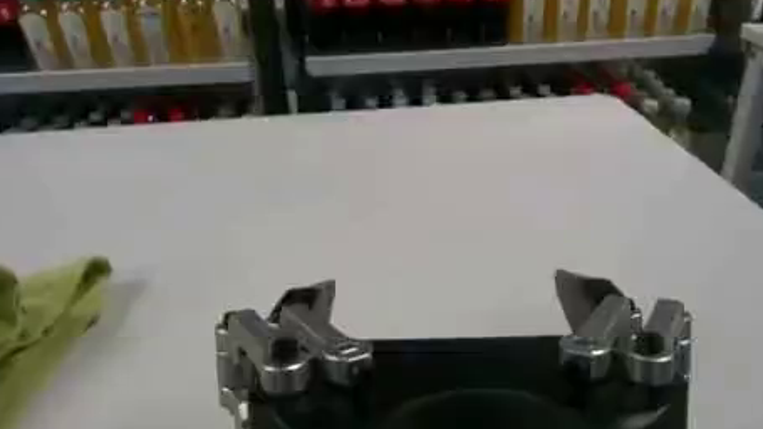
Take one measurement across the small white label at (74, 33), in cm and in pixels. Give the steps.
Actual span ≈ 10.9 cm
Endpoints: (68, 12), (86, 68)
Span in the image = sqrt((86 - 68)^2 + (68 - 12)^2) = 59 px
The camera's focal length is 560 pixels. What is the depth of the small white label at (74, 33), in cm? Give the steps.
Depth = focal length * actual span / span in the image = 560 * 10.9 / 59 = 103.5 cm
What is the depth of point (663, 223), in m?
0.458
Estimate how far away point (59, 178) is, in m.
0.537
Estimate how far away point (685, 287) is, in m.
0.384
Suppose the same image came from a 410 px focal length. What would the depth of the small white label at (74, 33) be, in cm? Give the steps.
Depth = focal length * actual span / span in the image = 410 * 10.9 / 59 = 75.7 cm
